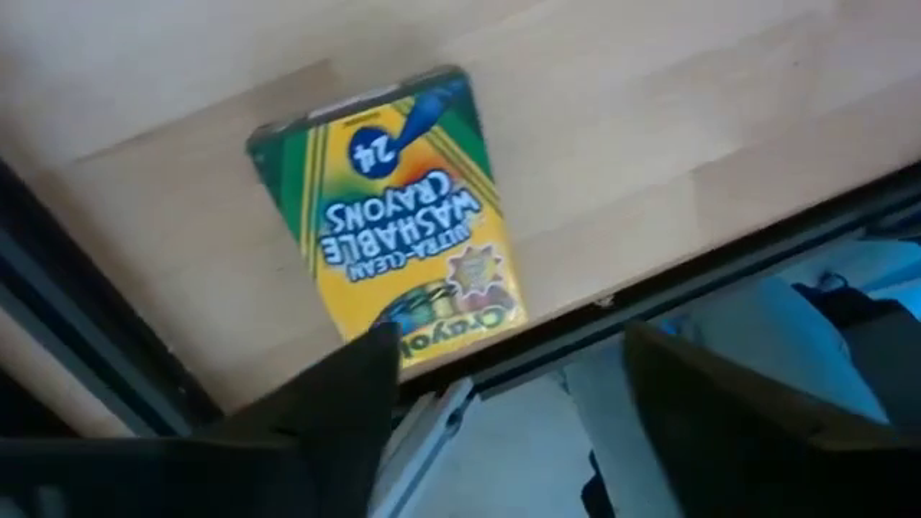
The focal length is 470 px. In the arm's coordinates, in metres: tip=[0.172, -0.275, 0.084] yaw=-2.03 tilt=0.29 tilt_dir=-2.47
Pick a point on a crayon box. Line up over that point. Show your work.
Crayon box: pixel (396, 216)
Spot straight below the gripper: (444, 236)
Offset right in the image ≈ -0.016 m
Offset up in the image ≈ 0.009 m
Image right, in the arm's axes = (cos(yaw), sin(yaw)) = (cos(-2.03), sin(-2.03)) = (-0.443, -0.896)
Image up, in the arm's axes = (-sin(yaw), cos(yaw)) = (0.896, -0.443)
Move = offset right × image right + offset up × image up = -0.016 × (-0.443, -0.896) + 0.009 × (0.896, -0.443) = (0.015, 0.010) m
Target = tip + move = (0.172, -0.275) + (0.015, 0.010) = (0.187, -0.265) m
Distance to move = √(0.015² + 0.010²) = 0.018 m
Lined up to begin with (within 0.02 m)? 0.018 < 0.02, so yes
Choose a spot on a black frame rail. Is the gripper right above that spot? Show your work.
Black frame rail: pixel (87, 331)
Spot straight below the gripper: (444, 236)
Offset right in the image ≈ -0.131 m
Offset up in the image ≈ -0.031 m
Image right, in the arm's axes = (cos(yaw), sin(yaw)) = (cos(-2.03), sin(-2.03)) = (-0.443, -0.896)
Image up, in the arm's axes = (-sin(yaw), cos(yaw)) = (0.896, -0.443)
Move = offset right × image right + offset up × image up = -0.131 × (-0.443, -0.896) + (-0.031) × (0.896, -0.443) = (0.030, 0.131) m
Target = tip + move = (0.172, -0.275) + (0.030, 0.131) = (0.202, -0.144) m
Distance to move = √(0.030² + 0.131²) = 0.134 m
Lined up (within 0.02 m)? 0.134 ≥ 0.02, so no
